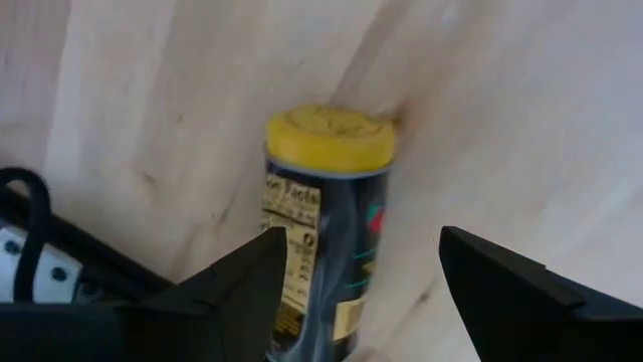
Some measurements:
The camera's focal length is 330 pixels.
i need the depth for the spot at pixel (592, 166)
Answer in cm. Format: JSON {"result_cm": 13}
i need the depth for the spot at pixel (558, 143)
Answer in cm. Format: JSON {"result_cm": 13}
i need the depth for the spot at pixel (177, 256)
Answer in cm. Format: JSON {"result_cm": 19}
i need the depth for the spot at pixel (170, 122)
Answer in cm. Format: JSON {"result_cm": 16}
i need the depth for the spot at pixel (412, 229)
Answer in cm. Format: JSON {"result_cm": 16}
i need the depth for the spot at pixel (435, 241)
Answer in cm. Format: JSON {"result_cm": 16}
